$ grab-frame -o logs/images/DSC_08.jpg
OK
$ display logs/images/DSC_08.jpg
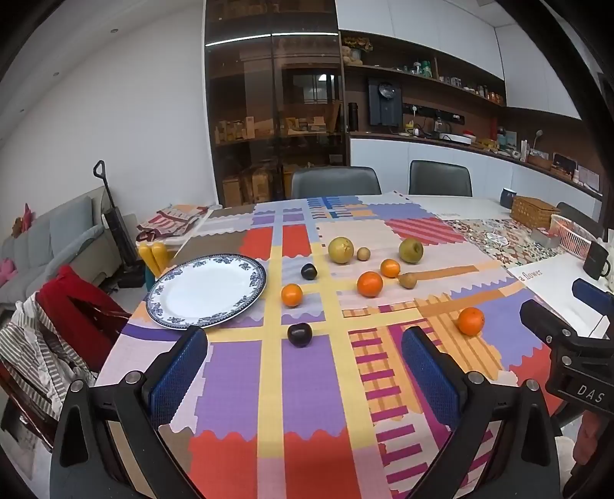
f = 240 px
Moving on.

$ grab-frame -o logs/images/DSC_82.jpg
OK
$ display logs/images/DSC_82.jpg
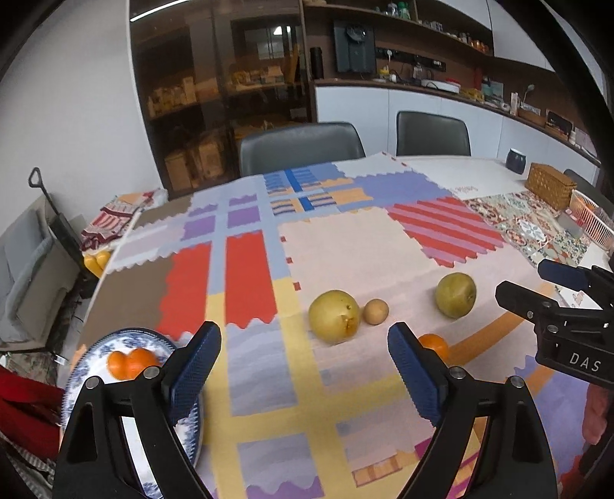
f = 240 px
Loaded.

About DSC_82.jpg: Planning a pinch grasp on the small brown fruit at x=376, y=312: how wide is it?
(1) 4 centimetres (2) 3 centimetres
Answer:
2
